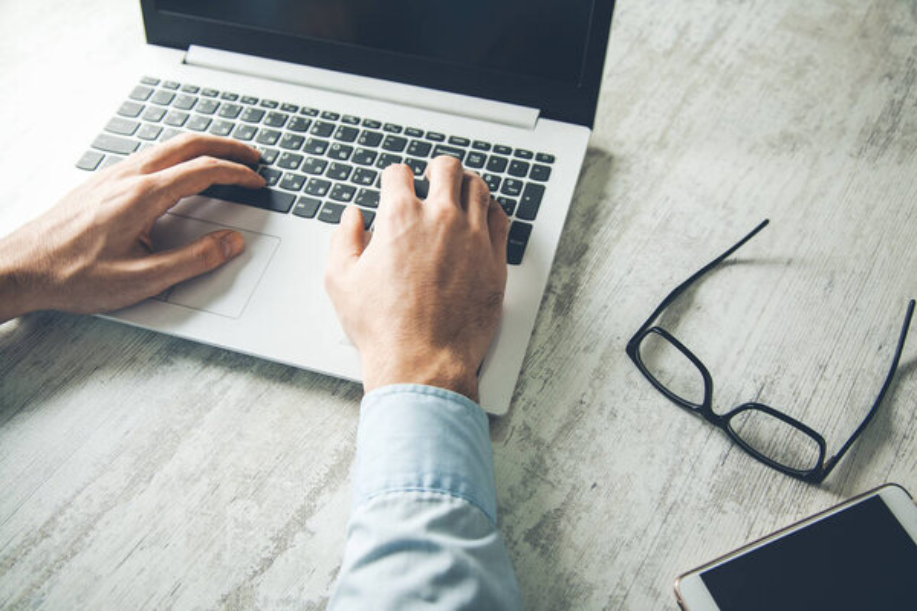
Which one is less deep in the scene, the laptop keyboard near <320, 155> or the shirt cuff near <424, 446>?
shirt cuff

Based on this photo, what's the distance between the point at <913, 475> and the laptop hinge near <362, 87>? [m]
0.473

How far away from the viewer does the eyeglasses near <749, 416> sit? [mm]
553

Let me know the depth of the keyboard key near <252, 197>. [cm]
63.3

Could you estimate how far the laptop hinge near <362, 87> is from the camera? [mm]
687

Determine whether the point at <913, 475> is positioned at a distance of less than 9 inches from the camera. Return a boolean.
false

